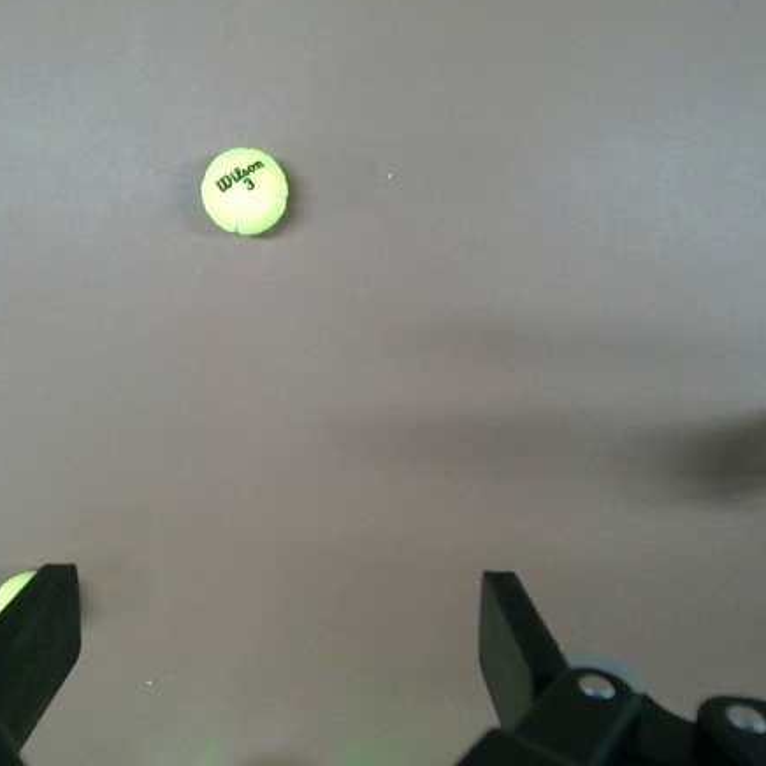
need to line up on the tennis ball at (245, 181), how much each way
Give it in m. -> Left: 0.050 metres, up: 0.161 metres.
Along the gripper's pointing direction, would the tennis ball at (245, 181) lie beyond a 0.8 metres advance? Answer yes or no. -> No.
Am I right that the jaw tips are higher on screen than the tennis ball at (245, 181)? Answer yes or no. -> No.
